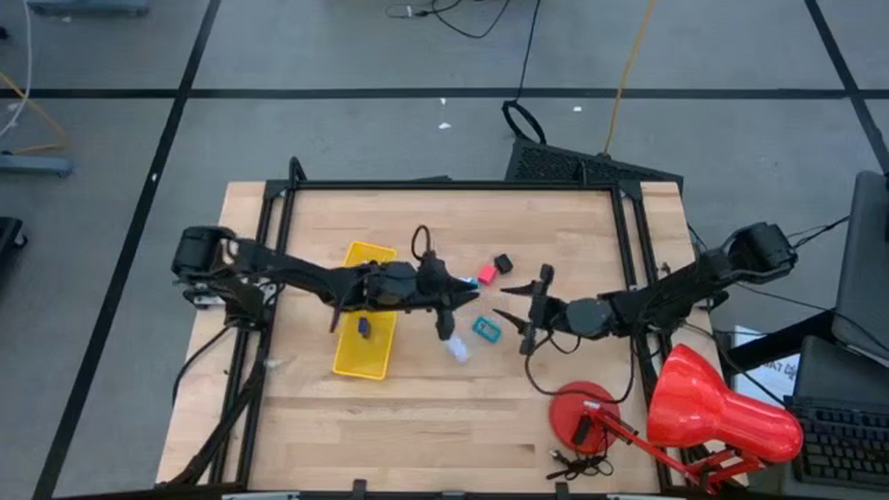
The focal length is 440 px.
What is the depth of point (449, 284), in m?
0.864
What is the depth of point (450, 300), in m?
0.819
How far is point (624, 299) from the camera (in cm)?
80.5
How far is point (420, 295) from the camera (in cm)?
79.9
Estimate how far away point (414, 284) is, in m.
0.815
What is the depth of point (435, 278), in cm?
77.1
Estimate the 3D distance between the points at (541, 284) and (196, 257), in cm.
59.9
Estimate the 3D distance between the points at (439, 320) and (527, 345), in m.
0.176
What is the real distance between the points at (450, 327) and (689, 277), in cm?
40.5
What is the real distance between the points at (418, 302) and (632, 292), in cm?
38.7
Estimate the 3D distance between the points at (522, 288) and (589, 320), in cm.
16.4
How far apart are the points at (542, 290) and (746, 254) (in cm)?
34.5
